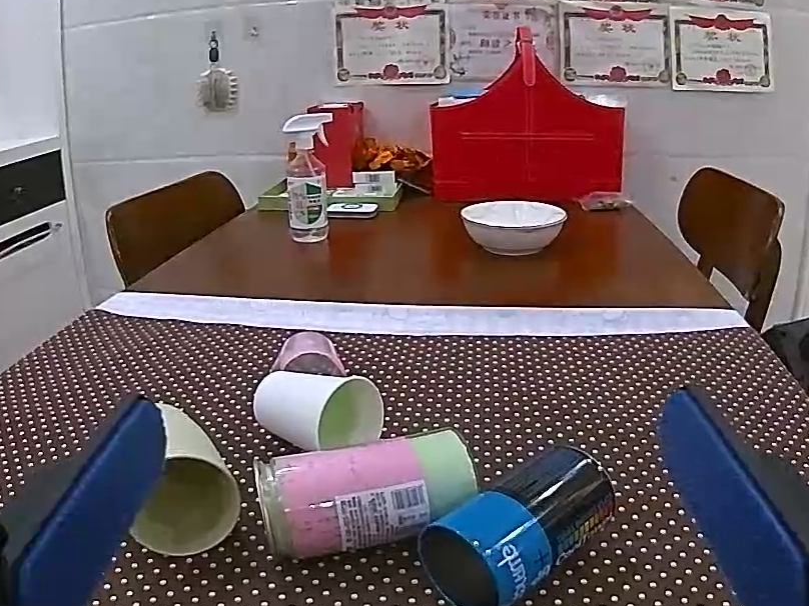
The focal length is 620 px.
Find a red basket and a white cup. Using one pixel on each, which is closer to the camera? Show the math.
Red basket: pixel (528, 137), depth ≈ 128.0 cm
White cup: pixel (321, 413), depth ≈ 42.6 cm
Depths: 42.6 < 128.0
Closer to the camera: white cup
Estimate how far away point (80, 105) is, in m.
1.599
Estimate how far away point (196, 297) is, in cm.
79.8
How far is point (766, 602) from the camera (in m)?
0.064
